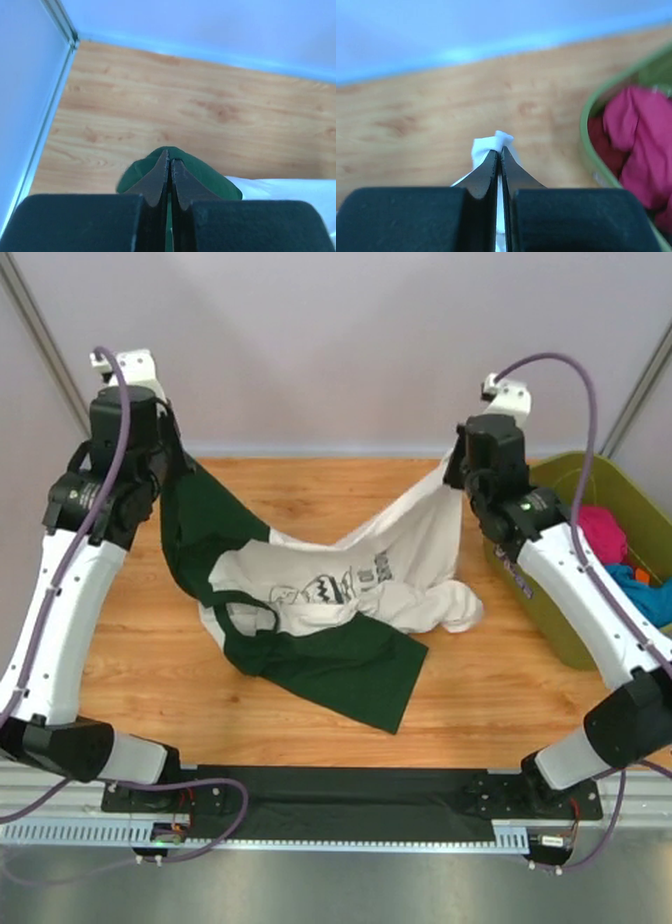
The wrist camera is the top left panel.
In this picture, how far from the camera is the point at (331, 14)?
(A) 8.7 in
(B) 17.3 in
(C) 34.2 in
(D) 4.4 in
B
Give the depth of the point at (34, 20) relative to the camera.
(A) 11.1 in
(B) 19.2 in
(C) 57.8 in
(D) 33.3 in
B
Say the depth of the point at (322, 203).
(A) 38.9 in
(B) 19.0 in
B
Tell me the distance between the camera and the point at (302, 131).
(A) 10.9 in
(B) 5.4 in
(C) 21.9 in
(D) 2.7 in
C
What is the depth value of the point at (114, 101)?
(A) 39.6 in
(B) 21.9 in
B
